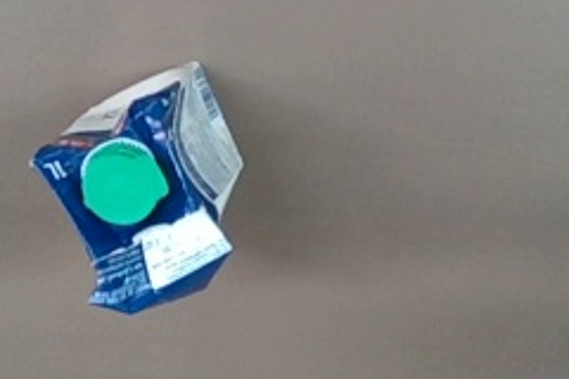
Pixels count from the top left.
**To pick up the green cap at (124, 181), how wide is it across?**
0.038m

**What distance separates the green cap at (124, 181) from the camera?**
0.389m

